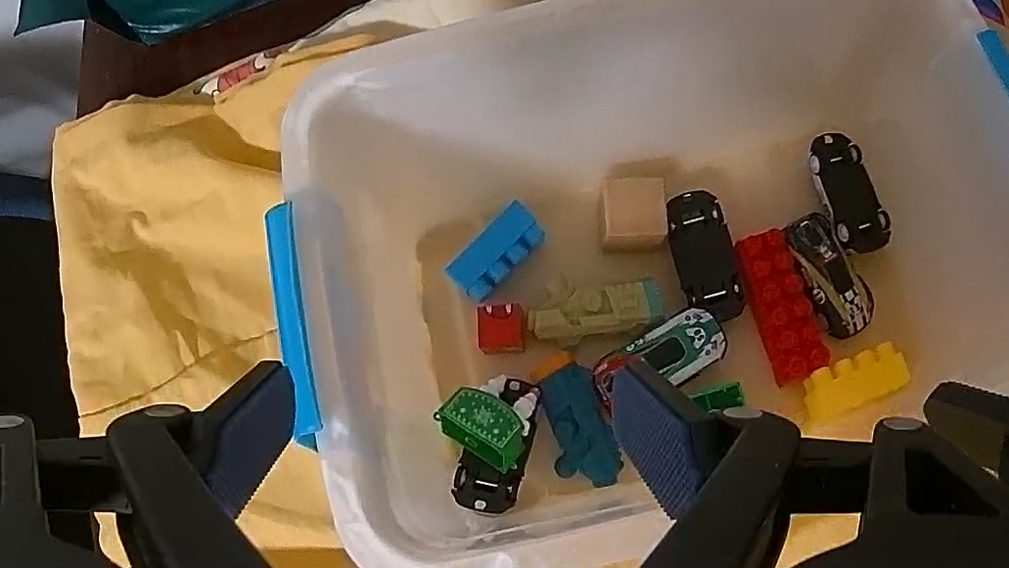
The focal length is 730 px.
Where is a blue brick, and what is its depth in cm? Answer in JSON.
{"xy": [510, 238], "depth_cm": 34.7}
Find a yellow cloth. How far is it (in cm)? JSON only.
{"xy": [167, 189], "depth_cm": 40.3}
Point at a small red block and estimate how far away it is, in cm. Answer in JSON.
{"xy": [499, 321], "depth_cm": 33.8}
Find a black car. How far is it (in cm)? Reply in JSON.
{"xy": [847, 193], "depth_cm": 33.0}
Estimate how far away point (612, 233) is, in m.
0.34
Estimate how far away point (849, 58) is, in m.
0.30
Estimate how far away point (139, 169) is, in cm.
40.7
